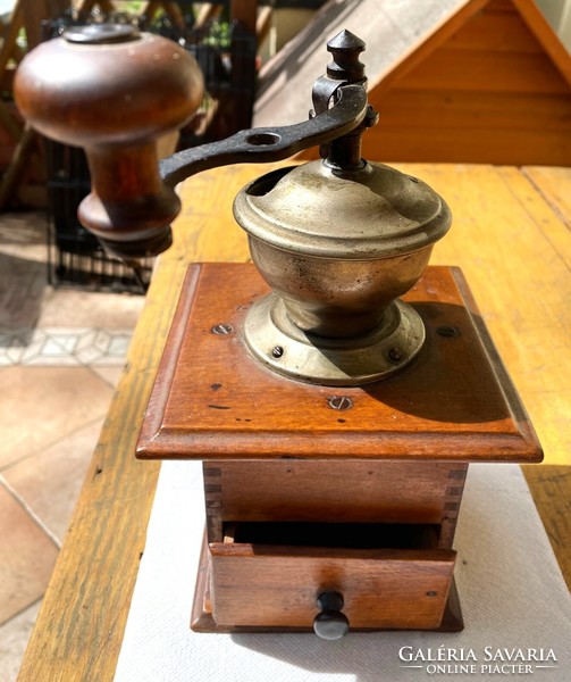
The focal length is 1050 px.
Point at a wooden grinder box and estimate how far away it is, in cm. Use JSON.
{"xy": [328, 462], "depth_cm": 41.0}
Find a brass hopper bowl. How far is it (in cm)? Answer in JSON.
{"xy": [338, 268], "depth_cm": 38.5}
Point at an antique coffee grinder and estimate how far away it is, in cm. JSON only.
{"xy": [297, 344], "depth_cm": 42.1}
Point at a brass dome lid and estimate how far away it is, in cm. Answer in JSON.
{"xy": [343, 210], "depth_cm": 38.4}
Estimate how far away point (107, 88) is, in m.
0.30
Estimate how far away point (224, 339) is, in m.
0.44
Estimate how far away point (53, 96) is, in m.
0.30
